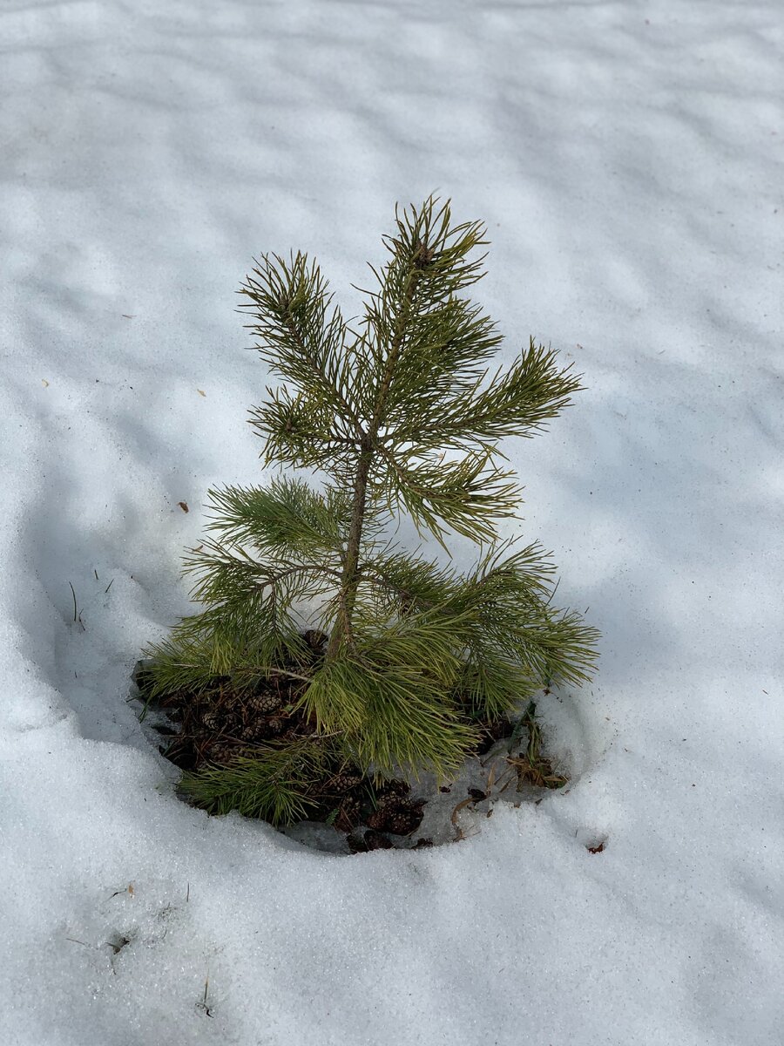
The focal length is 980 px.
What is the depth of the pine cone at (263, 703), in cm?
244.5
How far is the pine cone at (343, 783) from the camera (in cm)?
233.8
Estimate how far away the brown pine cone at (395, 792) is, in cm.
237.9
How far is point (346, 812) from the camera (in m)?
2.311
